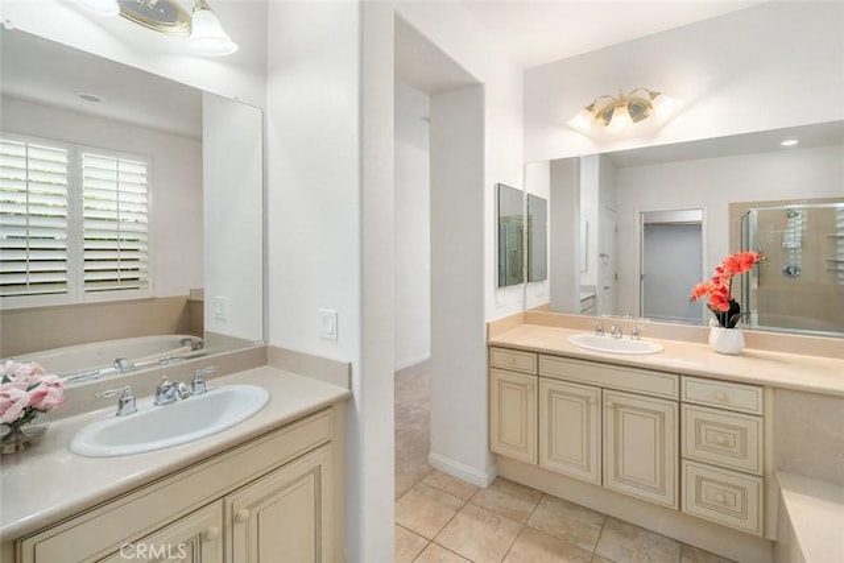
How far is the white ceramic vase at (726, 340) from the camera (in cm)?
191.2
